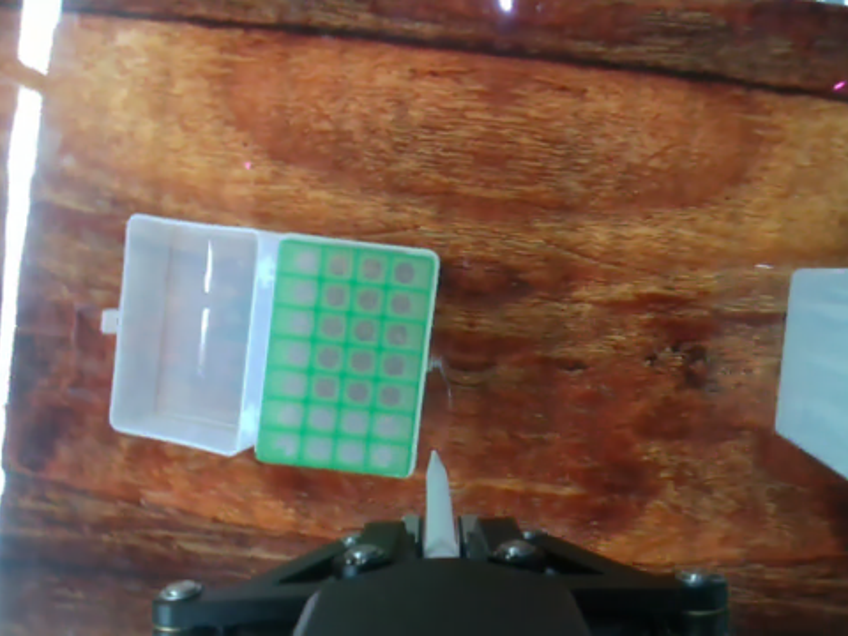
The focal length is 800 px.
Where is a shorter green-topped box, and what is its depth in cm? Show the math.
Position in the image: (355, 288)
Edge pixels: (333, 469), (359, 243)
Apparent size = √((359 − 333)² + (469 − 243)²) = 227 px
Actual size ≈ 12.2 cm
Distance = focal length × actual size ÷ apparent size = 800 × 12.2 ÷ 227 = 43.0 cm
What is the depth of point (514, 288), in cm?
56.1
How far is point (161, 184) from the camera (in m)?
0.546
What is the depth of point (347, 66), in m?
0.544
